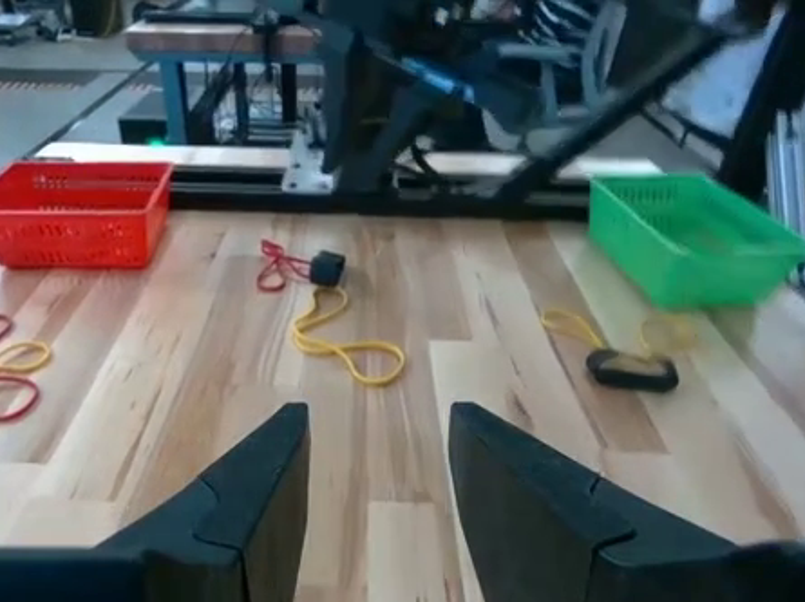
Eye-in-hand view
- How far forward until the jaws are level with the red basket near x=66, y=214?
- 36.2 centimetres more.
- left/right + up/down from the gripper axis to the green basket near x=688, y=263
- Shift 24.9 centimetres to the right and 4.4 centimetres down.
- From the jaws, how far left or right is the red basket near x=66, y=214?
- From here, 22.0 centimetres to the left.
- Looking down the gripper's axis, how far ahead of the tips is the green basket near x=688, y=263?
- About 32.2 centimetres along the axis.
